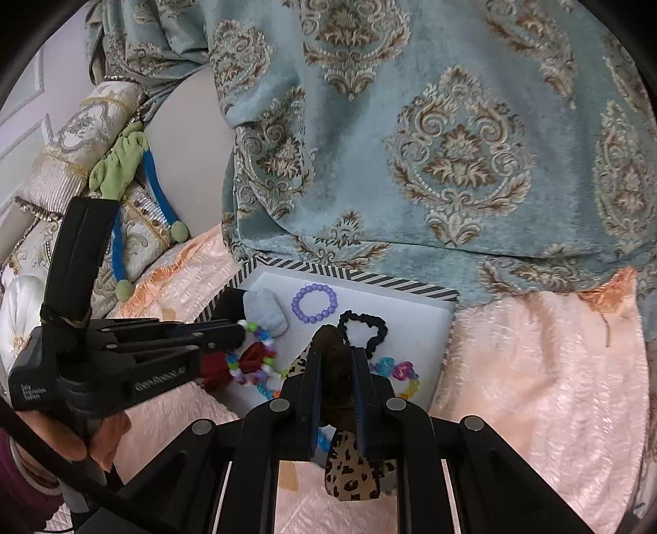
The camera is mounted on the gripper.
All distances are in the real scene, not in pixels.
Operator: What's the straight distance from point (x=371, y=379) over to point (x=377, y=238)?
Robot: I get 12.3 inches.
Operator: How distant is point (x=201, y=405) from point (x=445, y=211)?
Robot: I get 16.6 inches.
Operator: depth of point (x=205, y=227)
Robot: The camera is 28.4 inches from point (x=205, y=227).
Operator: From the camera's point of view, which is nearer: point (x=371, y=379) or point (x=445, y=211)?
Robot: Closer: point (x=371, y=379)
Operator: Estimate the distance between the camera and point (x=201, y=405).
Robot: Its depth is about 10.8 inches.
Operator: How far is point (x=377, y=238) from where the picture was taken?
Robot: Its depth is about 14.9 inches.
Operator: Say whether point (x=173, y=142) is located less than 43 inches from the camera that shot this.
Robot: yes
